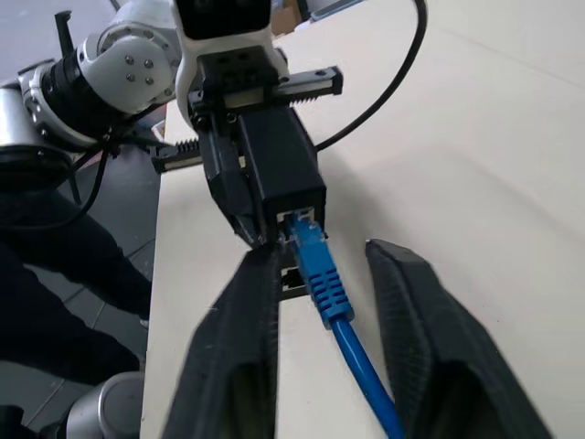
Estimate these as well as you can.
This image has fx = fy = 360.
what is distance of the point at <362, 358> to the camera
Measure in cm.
Around 8.6 centimetres.
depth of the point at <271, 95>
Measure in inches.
Approximately 6.3 inches.
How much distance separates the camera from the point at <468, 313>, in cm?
Roughly 6.6 centimetres from the viewpoint.
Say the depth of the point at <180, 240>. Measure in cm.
It's about 30.1 centimetres away.
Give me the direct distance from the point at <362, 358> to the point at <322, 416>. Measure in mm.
Around 116 millimetres.
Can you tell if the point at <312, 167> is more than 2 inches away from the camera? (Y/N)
Y
